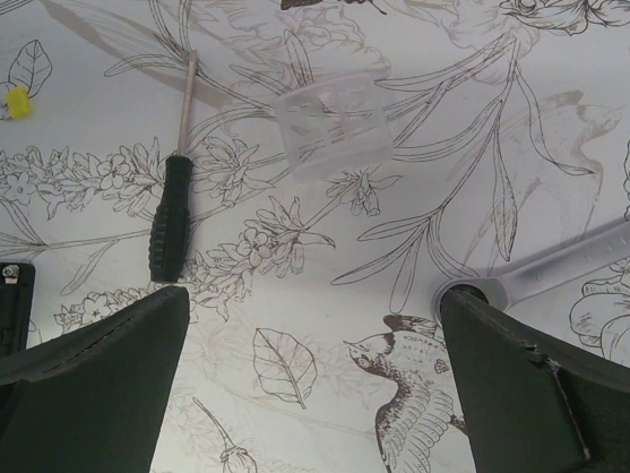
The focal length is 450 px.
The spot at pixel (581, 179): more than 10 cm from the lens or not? Yes
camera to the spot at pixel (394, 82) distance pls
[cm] 26.9 cm
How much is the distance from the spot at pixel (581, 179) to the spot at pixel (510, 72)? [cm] 7.5 cm
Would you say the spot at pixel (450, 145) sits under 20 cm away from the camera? No
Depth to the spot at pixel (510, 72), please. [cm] 26.4 cm
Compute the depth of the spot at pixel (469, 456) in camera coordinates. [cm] 23.1 cm
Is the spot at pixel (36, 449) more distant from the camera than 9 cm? No
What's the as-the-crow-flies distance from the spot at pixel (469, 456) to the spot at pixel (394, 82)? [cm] 21.7 cm
